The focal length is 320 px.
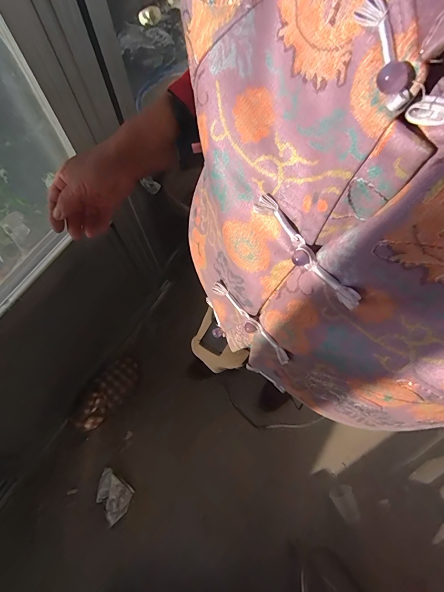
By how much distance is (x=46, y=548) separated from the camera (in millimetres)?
1054

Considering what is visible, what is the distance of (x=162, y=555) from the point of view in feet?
3.34

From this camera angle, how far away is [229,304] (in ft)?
0.91

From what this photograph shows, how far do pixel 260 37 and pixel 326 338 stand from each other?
0.17 metres

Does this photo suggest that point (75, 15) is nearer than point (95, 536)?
Yes

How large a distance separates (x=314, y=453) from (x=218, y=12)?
4.127ft

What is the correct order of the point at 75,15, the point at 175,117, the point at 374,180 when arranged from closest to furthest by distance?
the point at 374,180 → the point at 175,117 → the point at 75,15

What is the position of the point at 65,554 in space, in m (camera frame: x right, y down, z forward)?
(-0.504, 0.832, 1.042)

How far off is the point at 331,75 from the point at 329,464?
1.26 metres

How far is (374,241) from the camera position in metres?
0.15

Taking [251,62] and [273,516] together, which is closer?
[251,62]

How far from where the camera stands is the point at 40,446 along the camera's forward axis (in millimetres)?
1168

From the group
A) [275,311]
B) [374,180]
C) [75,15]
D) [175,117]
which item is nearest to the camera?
[374,180]

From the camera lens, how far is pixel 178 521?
104.7 cm

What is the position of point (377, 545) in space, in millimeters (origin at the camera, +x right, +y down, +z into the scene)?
(494, 793, 1029)

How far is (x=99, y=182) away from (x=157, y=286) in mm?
979

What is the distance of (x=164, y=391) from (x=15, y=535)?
2.150 ft

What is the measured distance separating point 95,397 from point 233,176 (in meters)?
1.14

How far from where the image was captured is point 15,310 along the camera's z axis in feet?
2.38

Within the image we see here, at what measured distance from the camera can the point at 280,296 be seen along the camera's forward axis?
22.1cm

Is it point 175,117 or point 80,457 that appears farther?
point 80,457

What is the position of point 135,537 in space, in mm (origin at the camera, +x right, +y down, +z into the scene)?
(-279, 777, 1044)

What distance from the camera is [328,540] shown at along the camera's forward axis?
103.1 centimetres
